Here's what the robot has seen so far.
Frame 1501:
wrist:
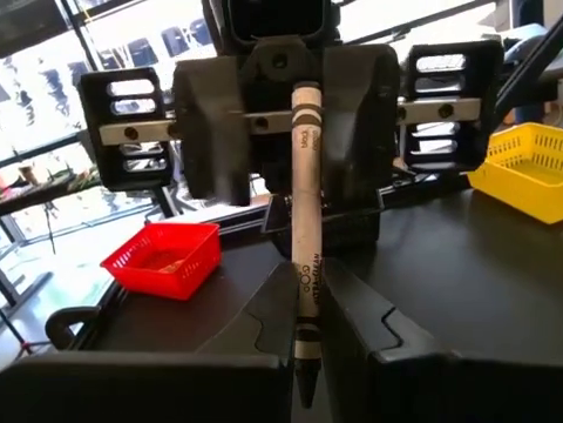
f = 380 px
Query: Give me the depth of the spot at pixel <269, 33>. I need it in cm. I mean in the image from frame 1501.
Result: The estimated depth of the spot at pixel <269, 33> from the camera is 17.7 centimeters.
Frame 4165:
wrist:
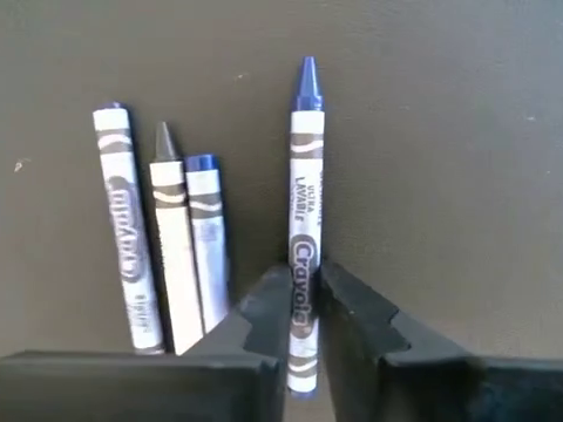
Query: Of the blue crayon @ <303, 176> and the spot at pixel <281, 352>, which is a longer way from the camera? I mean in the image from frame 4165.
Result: Between the blue crayon @ <303, 176> and the spot at pixel <281, 352>, the object deeper in the scene is the blue crayon @ <303, 176>.
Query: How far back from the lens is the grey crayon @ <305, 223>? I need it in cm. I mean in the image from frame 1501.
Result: The grey crayon @ <305, 223> appears at a camera distance of 10.3 centimeters.
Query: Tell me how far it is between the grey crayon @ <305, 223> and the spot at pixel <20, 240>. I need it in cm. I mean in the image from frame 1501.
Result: Taking depth into account, the grey crayon @ <305, 223> and the spot at pixel <20, 240> are 407.6 centimeters apart.
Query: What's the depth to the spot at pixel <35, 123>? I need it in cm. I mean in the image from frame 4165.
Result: Relative to the camera, the spot at pixel <35, 123> sits at a depth of 9.7 centimeters.
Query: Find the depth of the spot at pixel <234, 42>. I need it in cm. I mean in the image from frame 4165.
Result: Relative to the camera, the spot at pixel <234, 42> sits at a depth of 9.6 centimeters.
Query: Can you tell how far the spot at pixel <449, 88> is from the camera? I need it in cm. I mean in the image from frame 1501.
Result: Measured from the camera, the spot at pixel <449, 88> is 17.3 centimeters away.
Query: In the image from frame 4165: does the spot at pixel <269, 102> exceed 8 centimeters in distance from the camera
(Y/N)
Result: Y.
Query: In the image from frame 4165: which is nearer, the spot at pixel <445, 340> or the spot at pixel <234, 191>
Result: Weighing the spot at pixel <445, 340> against the spot at pixel <234, 191> for camera distance, the nearer is the spot at pixel <445, 340>.
